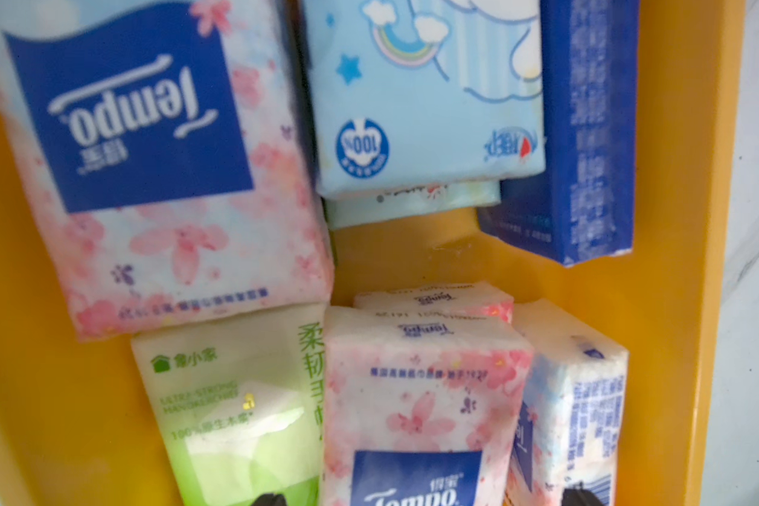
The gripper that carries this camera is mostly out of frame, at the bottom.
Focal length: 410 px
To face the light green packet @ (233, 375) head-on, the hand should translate 5 cm left and 1 cm up.
